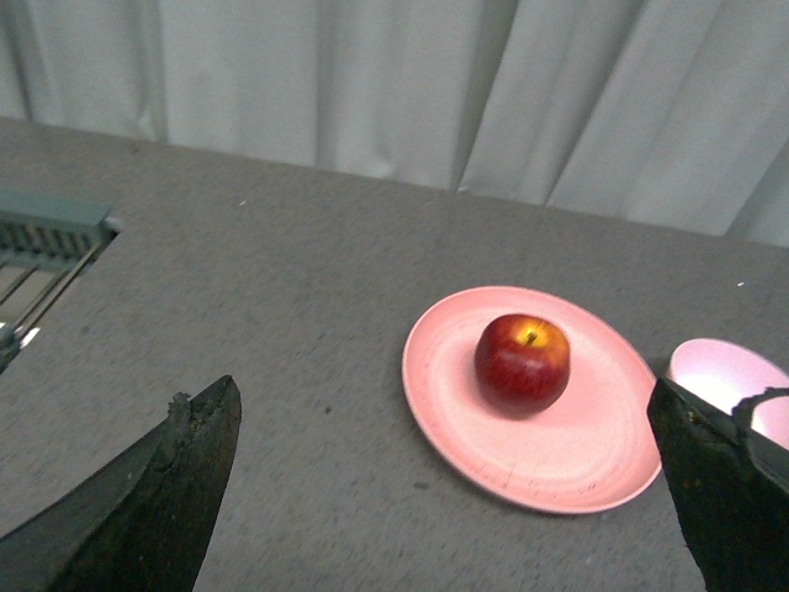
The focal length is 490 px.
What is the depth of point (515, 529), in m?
0.35
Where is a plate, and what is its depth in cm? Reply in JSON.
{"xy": [582, 456], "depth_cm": 39.8}
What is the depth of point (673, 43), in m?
0.52
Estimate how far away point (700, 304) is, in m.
0.58
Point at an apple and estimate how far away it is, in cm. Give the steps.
Location: (522, 354)
Edge pixels: (522, 313), (522, 416)
Apparent span = 416 - 313 = 103 px
Real span ≈ 8.1 cm
Distance = focal length × real span / apparent span = 490 × 8.1 / 103 = 38.5 cm
